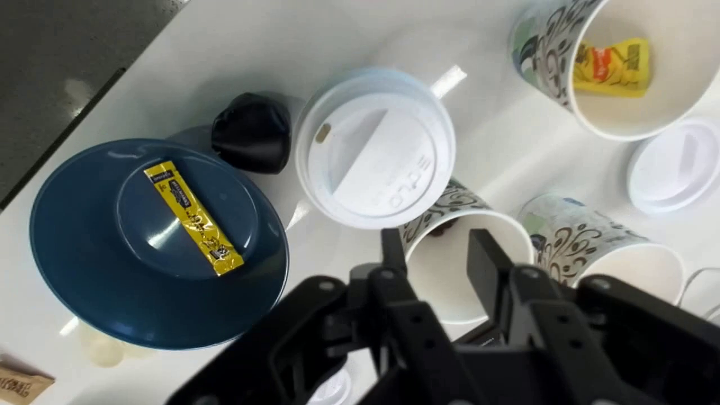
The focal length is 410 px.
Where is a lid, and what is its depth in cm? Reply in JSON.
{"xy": [385, 163], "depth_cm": 21.7}
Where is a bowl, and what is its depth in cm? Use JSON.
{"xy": [78, 237], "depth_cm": 30.8}
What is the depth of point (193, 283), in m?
0.368
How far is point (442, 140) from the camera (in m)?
0.213
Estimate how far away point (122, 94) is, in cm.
30.3
